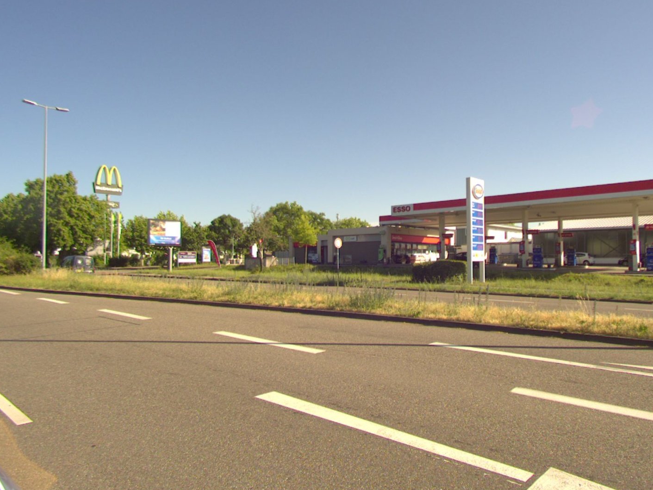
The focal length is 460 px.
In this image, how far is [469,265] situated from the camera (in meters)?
27.5

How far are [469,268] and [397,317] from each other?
18925 mm

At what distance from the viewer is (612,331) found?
24.3 ft

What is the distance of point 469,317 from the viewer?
30.5ft

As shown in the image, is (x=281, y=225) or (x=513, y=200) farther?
(x=281, y=225)

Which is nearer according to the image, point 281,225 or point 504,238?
point 504,238

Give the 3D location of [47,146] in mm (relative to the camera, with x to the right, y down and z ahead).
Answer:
(-16448, -5694, 28657)

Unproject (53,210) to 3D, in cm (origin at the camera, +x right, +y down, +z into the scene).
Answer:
(-4691, -588, 8344)

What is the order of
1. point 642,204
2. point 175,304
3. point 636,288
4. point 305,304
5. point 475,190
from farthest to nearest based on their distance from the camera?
1. point 642,204
2. point 475,190
3. point 636,288
4. point 175,304
5. point 305,304

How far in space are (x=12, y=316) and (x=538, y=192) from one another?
3169 centimetres

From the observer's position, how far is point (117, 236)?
3249 inches

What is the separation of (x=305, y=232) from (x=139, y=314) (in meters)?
25.8

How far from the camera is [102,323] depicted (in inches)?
430

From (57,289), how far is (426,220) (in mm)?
33559

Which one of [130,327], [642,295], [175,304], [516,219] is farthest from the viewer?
[516,219]

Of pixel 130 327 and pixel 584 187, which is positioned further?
pixel 584 187

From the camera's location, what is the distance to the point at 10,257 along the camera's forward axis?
30522mm

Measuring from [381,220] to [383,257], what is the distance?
4289 millimetres

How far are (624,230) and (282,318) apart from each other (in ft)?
166

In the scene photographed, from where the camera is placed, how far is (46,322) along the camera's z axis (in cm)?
1148

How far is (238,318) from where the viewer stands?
11.2 metres

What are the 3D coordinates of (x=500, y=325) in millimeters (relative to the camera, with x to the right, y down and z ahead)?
(3356, 1503, 8647)

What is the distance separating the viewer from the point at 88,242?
83.0m
